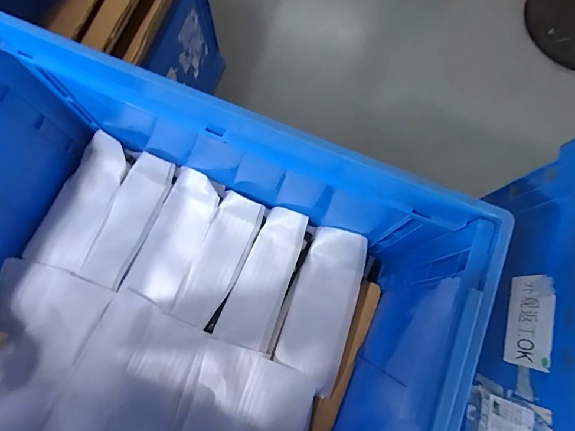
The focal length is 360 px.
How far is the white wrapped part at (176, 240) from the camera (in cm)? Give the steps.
Edges: (207, 177), (146, 297)
Real size ≈ 22.0 cm
Apparent size = √((207 - 146)² + (297 - 177)²) = 135 px
Distance = focal length × real size / apparent size = 360 × 22.0 / 135 = 58.7 cm
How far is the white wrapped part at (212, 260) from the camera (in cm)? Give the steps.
Edges: (249, 199), (188, 323)
Real size ≈ 22.4 cm
Apparent size = √((249 - 188)² + (323 - 199)²) = 138 px
Distance = focal length × real size / apparent size = 360 × 22.4 / 138 = 58.4 cm
